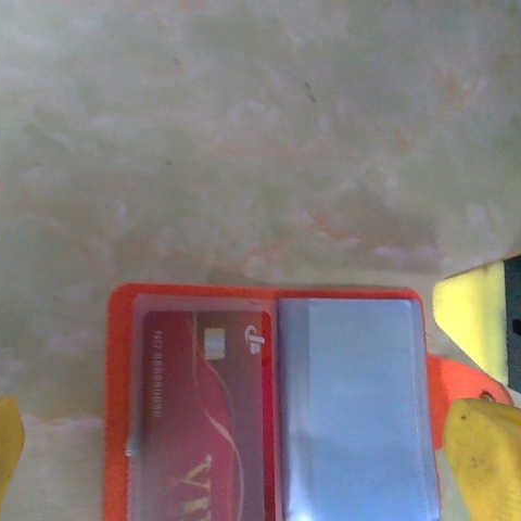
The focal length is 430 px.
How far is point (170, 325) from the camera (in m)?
0.153
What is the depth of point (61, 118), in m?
0.171
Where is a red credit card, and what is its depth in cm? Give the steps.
Location: (199, 471)
Endpoints: (143, 414), (263, 418)
Apparent size = sqrt((263 - 143)^2 + (418 - 414)^2) = 120 px
True size: about 4.4 cm
Depth = focal length * true size / apparent size = 430 * 4.4 / 120 = 15.8 cm
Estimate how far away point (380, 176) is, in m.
0.208
